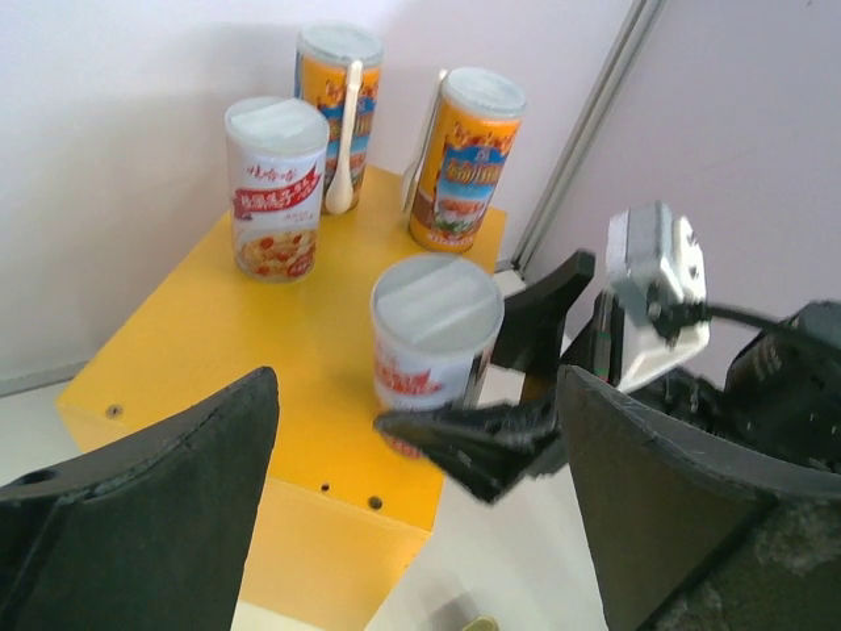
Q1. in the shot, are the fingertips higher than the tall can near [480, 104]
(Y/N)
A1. N.

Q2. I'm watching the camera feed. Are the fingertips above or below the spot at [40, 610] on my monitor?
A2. Above.

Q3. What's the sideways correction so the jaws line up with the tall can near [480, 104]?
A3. 4 centimeters to the right.

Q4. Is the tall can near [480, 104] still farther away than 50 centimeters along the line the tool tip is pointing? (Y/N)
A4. N.

